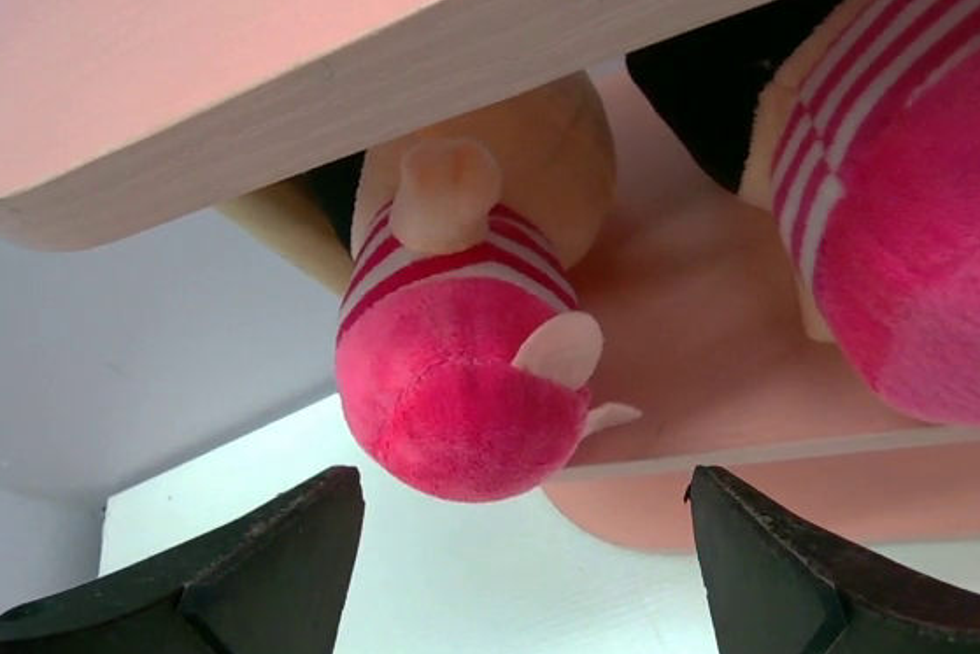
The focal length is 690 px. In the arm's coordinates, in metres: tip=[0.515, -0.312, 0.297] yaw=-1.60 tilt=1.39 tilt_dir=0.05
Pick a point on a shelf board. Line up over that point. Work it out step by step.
Shelf board: at (151, 99)
Going straight down, the gripper lands at: (743, 646)
Offset right in the picture: about -0.017 m
Offset up in the picture: about 0.029 m
Picture right, in the arm's axes = (cos(yaw), sin(yaw)) = (cos(-1.60), sin(-1.60)) = (-0.029, -1.000)
Picture up, in the arm's axes = (-sin(yaw), cos(yaw)) = (1.000, -0.029)
Move = offset right * picture right + offset up * picture up = -0.017 * (-0.029, -1.000) + 0.029 * (1.000, -0.029) = (0.029, 0.016) m
New position = tip + move = (0.515, -0.312) + (0.029, 0.016) = (0.544, -0.296) m
Distance to move = sqrt(0.029^2 + 0.016^2) = 0.033 m
Lined up before the move (within 0.02 m)? 0.033 >= 0.02, so no
